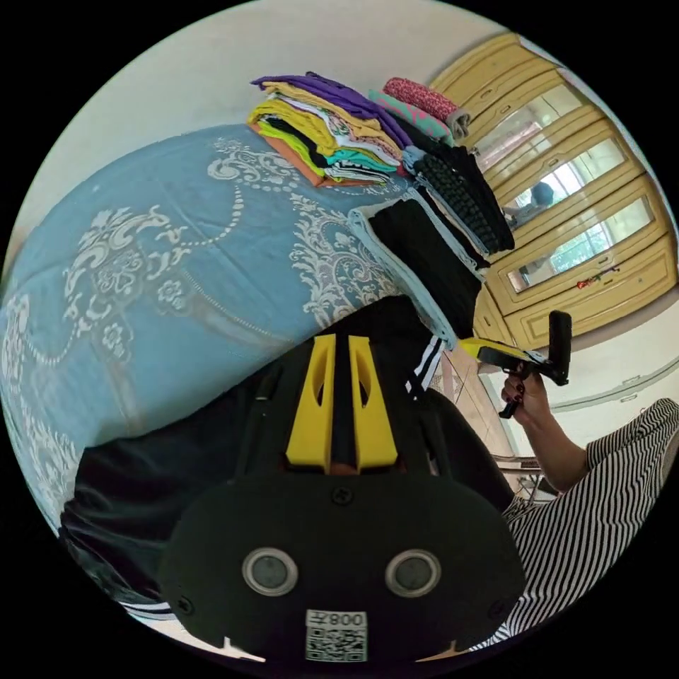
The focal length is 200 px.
Find the difference in distance from the camera, the point at (498, 375) versus the point at (187, 314). Use metres. -> 1.282
Estimate the distance from the camera to the point at (308, 484). Use metres. -> 0.050
How much distance separates the camera from the point at (220, 289)? Use metres. -> 0.301
Depth estimate for the point at (226, 294), please. Use metres. -> 0.304
Depth to the point at (203, 311), please. Use metres. -> 0.280
